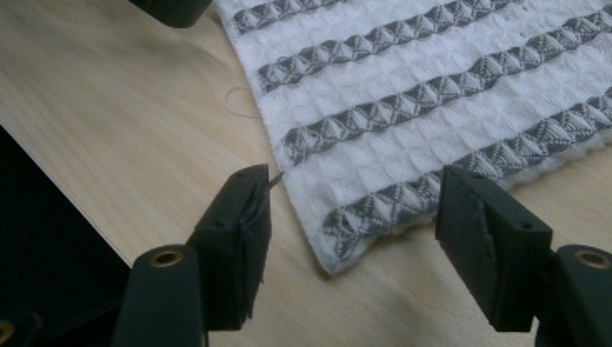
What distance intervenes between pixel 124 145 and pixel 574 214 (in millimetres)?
164

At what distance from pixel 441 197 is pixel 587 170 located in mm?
71

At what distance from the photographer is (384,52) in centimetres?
15.4

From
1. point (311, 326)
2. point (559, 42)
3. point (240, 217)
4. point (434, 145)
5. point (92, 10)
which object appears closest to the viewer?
point (240, 217)

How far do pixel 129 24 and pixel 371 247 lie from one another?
15.3cm

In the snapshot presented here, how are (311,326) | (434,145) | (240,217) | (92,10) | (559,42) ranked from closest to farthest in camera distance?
(240,217)
(311,326)
(434,145)
(559,42)
(92,10)

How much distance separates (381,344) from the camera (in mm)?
105

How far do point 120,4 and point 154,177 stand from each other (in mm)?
103

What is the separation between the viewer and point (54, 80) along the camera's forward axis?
0.162 metres

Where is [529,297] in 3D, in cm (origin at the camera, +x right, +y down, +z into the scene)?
(4.3, 2.4, 6.8)

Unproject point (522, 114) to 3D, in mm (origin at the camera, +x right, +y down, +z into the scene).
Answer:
(83, -23, 134)

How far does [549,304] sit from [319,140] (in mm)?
89

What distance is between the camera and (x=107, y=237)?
0.128m

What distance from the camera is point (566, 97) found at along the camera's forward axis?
0.447 ft

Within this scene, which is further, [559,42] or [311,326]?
[559,42]

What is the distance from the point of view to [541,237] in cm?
6.5

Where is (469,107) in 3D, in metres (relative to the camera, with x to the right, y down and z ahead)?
(0.063, -0.026, 0.137)

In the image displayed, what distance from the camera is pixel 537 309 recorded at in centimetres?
6.8

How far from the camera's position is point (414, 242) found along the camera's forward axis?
118 millimetres

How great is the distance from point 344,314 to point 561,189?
0.282 feet

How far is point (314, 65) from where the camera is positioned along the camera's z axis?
15.3 cm

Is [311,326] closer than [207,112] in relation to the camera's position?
Yes

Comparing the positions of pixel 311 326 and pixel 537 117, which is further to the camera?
pixel 537 117
